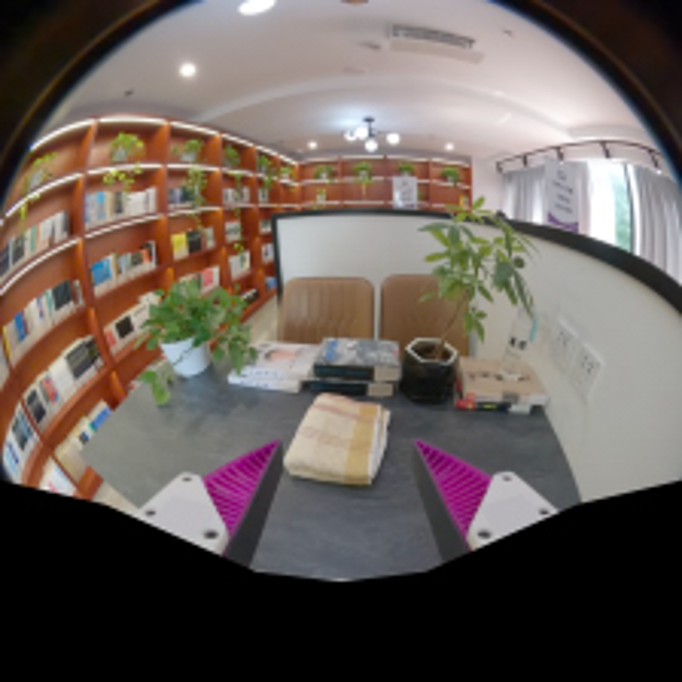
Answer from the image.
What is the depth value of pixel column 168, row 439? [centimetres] 49.3
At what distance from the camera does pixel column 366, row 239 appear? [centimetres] 152.0
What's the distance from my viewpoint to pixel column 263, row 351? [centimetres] 75.4
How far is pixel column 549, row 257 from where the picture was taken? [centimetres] 49.1
